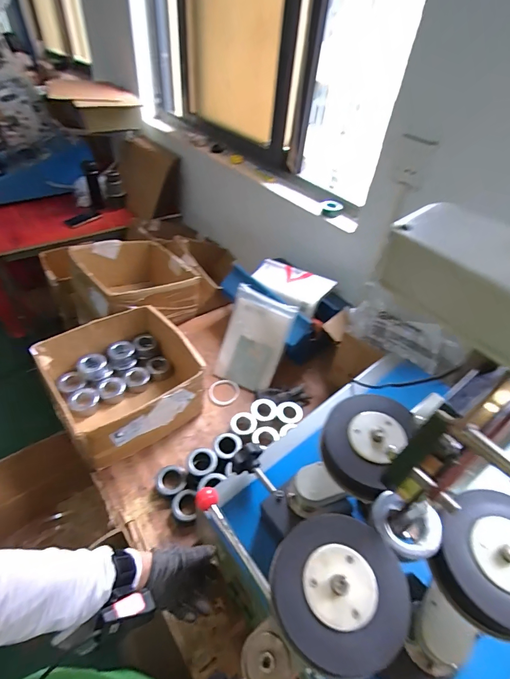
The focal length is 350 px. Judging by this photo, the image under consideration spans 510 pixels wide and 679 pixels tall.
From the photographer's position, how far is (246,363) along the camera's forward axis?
1.032m

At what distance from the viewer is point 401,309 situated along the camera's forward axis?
2.902ft

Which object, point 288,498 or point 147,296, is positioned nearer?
point 288,498

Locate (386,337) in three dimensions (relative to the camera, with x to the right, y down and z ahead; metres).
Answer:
(0.345, -0.005, 0.913)

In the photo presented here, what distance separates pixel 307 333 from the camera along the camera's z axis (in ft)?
3.277

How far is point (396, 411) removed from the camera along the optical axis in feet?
1.567

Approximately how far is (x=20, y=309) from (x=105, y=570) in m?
1.515

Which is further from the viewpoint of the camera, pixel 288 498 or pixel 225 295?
pixel 225 295

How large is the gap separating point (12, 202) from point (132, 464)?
4.494ft

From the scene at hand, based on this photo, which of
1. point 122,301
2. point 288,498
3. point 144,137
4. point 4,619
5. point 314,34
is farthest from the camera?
point 144,137

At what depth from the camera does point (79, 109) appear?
144.1 centimetres

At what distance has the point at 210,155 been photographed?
4.593ft

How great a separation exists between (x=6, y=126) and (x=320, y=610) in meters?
1.914

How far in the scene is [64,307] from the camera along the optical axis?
1.275 metres

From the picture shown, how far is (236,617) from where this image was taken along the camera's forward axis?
2.116 ft

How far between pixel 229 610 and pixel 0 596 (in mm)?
451

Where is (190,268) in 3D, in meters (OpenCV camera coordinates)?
(-0.226, -0.251, 1.232)

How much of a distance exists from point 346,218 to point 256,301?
390 mm

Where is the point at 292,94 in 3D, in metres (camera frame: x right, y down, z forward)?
(0.142, -0.919, 1.311)

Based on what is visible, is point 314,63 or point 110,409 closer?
point 110,409

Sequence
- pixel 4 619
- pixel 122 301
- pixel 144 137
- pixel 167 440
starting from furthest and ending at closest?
pixel 144 137, pixel 122 301, pixel 167 440, pixel 4 619

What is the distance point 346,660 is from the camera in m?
0.315

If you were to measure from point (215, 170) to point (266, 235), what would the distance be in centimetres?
33.3
